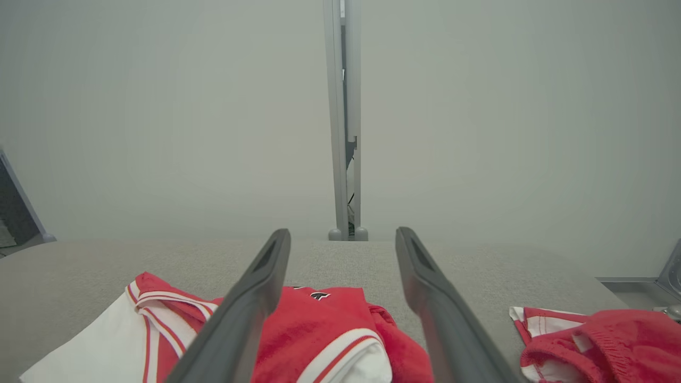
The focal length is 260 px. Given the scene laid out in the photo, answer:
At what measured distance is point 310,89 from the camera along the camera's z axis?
0.629m

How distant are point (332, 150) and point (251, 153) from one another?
21.7 cm

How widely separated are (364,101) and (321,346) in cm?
58.4

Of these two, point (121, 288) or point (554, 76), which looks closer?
point (121, 288)

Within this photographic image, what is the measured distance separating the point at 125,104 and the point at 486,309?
0.902 metres

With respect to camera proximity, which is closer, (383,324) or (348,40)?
(383,324)

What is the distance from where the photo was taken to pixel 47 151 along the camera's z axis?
0.726 metres

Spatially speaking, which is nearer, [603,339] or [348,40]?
[603,339]

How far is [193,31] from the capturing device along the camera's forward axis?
0.592 metres

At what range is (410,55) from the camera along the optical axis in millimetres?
585

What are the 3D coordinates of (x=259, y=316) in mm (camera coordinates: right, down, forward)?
(-23, 30, 77)

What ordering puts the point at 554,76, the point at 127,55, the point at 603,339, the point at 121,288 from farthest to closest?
the point at 127,55 → the point at 554,76 → the point at 121,288 → the point at 603,339

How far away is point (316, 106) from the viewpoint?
645mm

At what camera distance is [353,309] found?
235 mm

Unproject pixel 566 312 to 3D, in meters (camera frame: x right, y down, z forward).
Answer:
(0.242, 0.107, 0.272)

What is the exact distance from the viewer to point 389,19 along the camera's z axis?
0.561 metres

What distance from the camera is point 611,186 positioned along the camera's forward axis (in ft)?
2.156

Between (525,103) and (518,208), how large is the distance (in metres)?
0.271

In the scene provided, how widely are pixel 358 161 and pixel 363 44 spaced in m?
0.267

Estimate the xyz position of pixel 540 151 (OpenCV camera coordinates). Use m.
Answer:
(0.499, -0.151, 0.640)

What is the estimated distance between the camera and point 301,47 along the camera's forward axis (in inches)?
23.37

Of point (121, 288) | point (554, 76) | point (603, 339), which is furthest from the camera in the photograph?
point (554, 76)

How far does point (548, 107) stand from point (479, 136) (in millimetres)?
163
